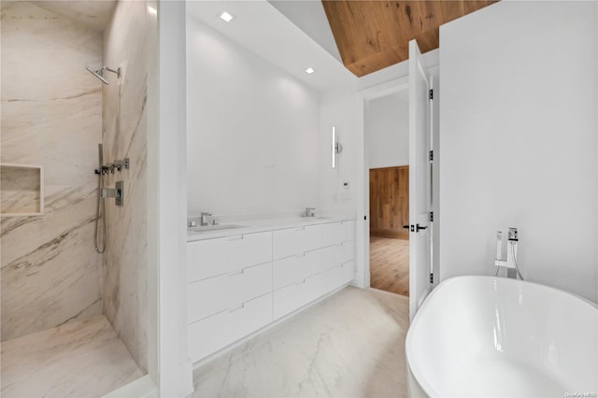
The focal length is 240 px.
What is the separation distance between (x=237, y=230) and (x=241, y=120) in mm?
1275

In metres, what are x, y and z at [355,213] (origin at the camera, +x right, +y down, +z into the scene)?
(0.71, 0.18, 3.01)

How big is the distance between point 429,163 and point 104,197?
3.00 m

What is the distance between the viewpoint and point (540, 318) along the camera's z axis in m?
1.45

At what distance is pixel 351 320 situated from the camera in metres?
2.14

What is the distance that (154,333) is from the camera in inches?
48.0

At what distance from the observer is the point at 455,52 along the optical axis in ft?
6.77

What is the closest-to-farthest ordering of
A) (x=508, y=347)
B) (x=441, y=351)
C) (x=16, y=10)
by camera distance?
(x=441, y=351) → (x=508, y=347) → (x=16, y=10)

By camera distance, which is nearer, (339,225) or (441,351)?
(441,351)

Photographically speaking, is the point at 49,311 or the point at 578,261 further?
the point at 49,311

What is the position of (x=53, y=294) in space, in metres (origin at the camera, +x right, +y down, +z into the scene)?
(-1.97, 0.77, 1.93)

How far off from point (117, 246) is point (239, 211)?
1.01 metres

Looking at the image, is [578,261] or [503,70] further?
[503,70]

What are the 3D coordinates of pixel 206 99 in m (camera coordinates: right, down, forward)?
(-0.83, -0.90, 2.18)

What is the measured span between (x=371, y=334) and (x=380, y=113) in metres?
5.13

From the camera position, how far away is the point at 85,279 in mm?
2096

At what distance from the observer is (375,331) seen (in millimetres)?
1967

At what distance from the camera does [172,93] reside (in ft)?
4.07

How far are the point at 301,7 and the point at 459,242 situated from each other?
8.24 feet

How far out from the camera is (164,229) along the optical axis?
1195 millimetres

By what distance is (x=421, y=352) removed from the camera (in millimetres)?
955

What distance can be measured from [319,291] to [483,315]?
1.32 metres

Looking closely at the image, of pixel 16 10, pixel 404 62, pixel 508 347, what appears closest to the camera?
pixel 508 347
